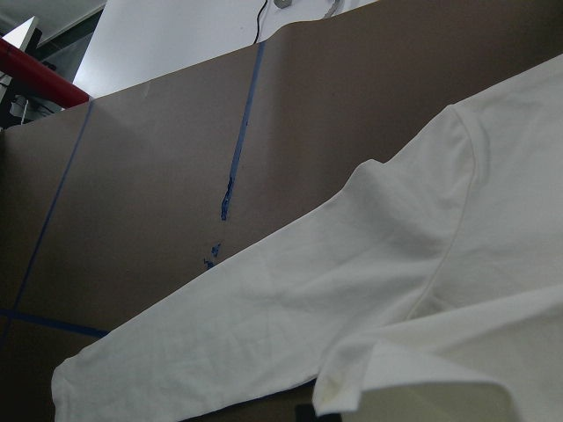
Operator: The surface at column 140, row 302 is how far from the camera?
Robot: 0.479 m
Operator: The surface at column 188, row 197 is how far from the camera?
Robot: 0.504 m
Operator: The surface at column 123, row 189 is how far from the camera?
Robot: 0.594 m
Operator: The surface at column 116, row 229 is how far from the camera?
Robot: 0.564 m
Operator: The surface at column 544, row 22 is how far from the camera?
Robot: 0.336 m
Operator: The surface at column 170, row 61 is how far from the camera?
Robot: 0.878 m
